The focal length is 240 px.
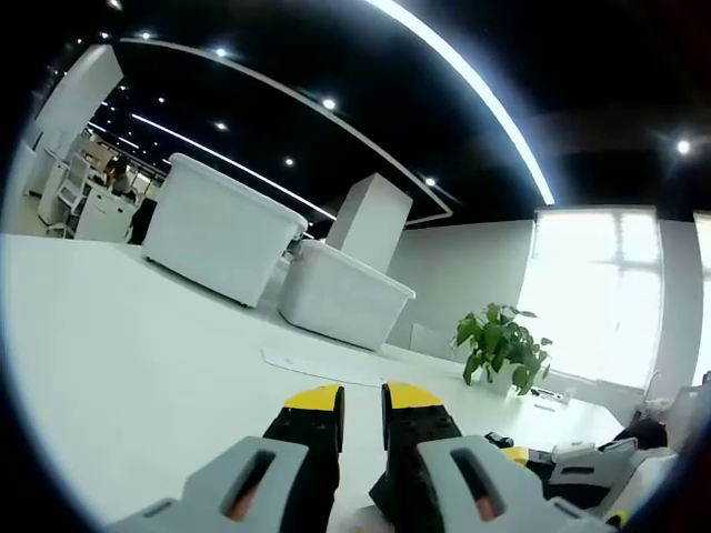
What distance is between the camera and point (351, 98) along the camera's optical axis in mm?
2254

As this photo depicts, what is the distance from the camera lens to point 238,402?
165 mm

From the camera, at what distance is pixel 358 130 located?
8.418ft

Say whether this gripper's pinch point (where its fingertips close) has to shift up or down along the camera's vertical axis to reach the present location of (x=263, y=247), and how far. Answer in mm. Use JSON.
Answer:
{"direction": "up", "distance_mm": 105}

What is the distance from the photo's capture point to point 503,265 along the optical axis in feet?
8.384

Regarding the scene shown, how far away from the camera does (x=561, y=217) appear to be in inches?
82.26

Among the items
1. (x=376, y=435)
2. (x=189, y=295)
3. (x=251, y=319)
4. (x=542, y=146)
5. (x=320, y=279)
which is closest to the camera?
(x=376, y=435)

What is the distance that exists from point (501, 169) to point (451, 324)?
2085 millimetres

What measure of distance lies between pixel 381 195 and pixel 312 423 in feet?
11.052

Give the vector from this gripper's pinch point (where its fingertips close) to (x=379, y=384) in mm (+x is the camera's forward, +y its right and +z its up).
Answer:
(277, 32, -166)

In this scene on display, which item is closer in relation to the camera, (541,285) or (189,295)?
(189,295)

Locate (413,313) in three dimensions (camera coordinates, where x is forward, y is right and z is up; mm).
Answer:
(3510, 765, -693)

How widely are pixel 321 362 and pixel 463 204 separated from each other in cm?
360.3

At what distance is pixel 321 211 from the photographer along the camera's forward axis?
5.087m

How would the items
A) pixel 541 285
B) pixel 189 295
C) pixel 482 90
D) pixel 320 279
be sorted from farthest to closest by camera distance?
pixel 541 285
pixel 482 90
pixel 320 279
pixel 189 295

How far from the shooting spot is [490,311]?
0.805 meters

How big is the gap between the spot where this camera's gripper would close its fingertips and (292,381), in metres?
0.196

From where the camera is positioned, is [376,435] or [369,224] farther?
[369,224]

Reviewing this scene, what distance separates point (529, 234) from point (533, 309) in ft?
3.103

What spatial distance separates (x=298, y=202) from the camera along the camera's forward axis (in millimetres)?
4958

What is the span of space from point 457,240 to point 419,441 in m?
3.709

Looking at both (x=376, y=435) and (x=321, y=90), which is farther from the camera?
(x=321, y=90)

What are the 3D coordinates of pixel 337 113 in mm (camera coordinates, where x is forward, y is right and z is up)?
(2436, -329, 1905)

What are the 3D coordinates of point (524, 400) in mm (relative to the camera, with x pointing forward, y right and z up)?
(626, 607, -497)

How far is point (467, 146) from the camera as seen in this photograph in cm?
230.2

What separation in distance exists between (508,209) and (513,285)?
3.900 ft

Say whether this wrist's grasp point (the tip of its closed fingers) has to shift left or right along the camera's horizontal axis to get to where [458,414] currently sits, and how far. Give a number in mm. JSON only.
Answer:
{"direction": "right", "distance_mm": 178}
